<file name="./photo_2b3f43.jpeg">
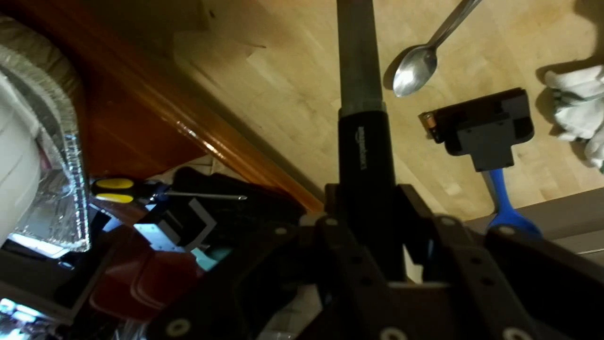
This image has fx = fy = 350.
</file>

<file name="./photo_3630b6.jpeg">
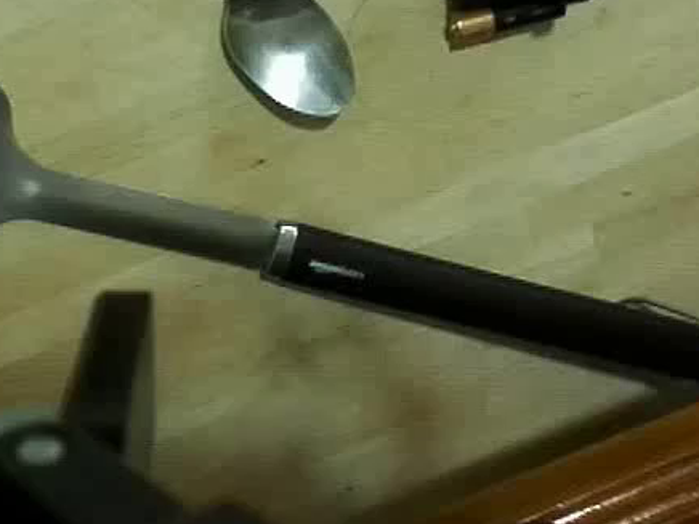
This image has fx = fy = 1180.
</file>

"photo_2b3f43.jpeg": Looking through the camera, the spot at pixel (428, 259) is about thirteen centimetres away.
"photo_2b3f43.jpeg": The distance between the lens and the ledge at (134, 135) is thirty-six centimetres.
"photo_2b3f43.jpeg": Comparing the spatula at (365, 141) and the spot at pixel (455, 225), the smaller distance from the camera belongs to the spot at pixel (455, 225).
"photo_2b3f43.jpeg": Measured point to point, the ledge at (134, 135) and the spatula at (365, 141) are twenty-eight centimetres apart.
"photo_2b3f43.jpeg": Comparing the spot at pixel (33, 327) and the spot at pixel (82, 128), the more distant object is the spot at pixel (33, 327).
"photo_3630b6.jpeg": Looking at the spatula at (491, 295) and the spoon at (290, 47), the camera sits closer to the spoon.
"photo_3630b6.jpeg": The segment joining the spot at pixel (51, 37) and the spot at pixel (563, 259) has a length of twenty-six centimetres.
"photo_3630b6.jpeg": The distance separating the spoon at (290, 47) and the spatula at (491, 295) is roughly sixteen centimetres.
